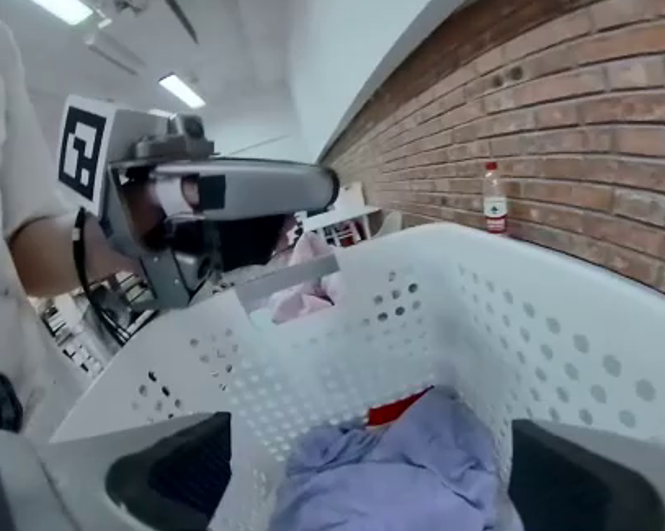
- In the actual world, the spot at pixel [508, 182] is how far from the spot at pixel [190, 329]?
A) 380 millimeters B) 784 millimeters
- B) 784 millimeters
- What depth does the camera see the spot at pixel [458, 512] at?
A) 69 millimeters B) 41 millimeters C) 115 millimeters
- C) 115 millimeters
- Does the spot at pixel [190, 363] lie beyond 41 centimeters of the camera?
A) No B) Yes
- A) No
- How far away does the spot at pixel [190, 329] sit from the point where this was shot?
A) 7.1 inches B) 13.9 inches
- A) 7.1 inches
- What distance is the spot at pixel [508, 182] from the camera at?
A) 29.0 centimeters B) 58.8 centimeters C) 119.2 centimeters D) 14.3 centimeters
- B) 58.8 centimeters
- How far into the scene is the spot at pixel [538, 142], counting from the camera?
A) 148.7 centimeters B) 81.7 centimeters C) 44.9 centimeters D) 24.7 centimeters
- C) 44.9 centimeters
